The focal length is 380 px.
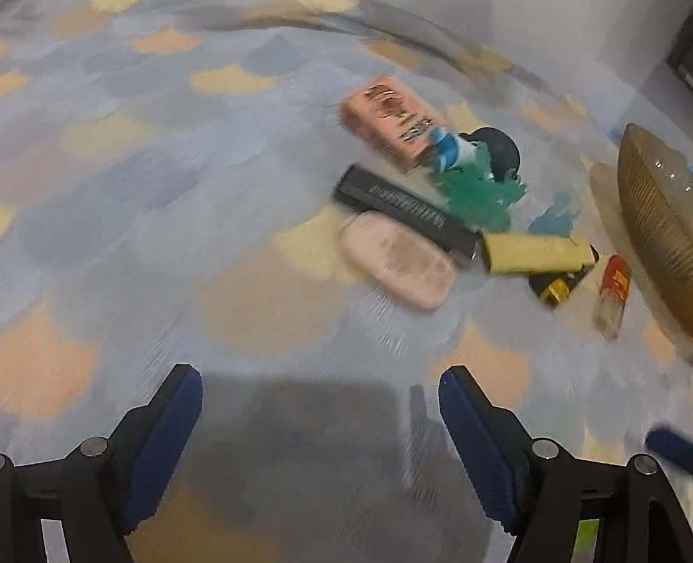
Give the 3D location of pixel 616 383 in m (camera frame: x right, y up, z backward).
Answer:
(0.169, -0.064, -0.189)

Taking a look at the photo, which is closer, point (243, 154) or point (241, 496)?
point (241, 496)

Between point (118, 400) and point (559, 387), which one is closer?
point (118, 400)

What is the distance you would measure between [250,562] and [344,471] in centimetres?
4.7

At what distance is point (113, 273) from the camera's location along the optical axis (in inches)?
5.34

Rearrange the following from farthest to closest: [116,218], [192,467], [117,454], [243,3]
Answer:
[243,3] > [116,218] > [192,467] > [117,454]

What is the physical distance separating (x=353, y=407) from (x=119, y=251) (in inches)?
4.53

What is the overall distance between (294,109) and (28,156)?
0.165m

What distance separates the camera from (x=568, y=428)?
0.163 m

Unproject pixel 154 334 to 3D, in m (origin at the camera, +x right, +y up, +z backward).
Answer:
(-0.071, -0.020, -0.130)

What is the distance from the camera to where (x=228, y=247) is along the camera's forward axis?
15.9cm

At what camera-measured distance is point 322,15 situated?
0.255 m

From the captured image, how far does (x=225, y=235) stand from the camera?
16.2 centimetres

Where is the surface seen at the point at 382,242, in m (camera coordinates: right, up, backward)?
(0.017, 0.018, -0.176)

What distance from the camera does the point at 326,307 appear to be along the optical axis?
0.521 ft

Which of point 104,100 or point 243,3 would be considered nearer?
point 104,100

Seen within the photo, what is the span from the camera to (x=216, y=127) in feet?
0.643

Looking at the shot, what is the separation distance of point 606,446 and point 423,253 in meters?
0.154

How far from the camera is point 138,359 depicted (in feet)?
0.403

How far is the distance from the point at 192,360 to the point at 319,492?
6.6 cm

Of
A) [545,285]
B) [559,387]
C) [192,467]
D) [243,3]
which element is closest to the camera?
[192,467]

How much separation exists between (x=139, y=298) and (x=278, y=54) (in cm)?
20.6

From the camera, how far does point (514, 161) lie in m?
0.221
